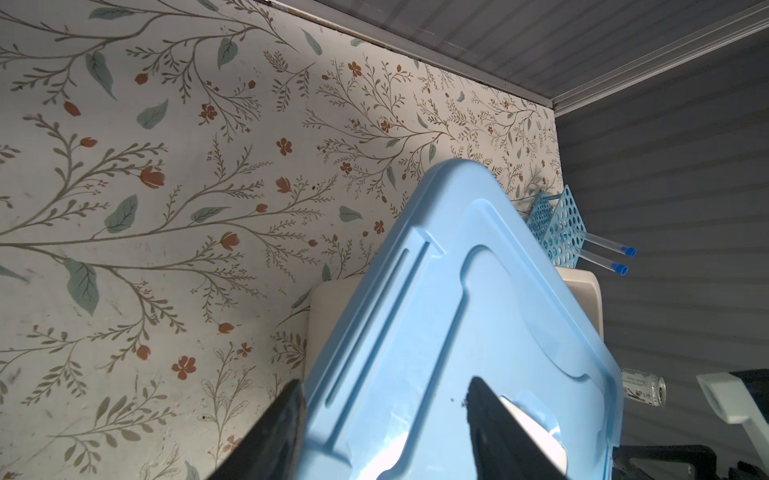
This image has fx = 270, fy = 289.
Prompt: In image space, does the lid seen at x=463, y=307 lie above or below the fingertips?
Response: above

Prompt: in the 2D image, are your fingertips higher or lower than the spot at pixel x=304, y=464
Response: higher

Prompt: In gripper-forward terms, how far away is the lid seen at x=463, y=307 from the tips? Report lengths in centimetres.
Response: 5.7 cm

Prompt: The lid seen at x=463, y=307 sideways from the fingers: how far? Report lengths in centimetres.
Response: right by 4.5 cm

